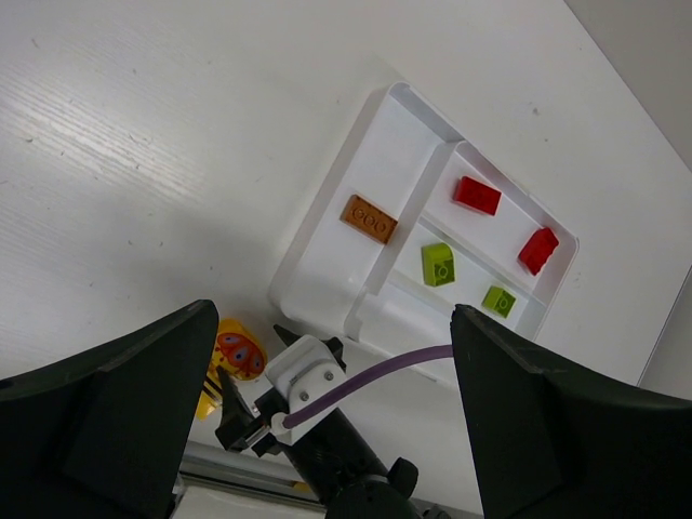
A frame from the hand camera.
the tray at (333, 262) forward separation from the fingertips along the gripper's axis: 22.1 centimeters.
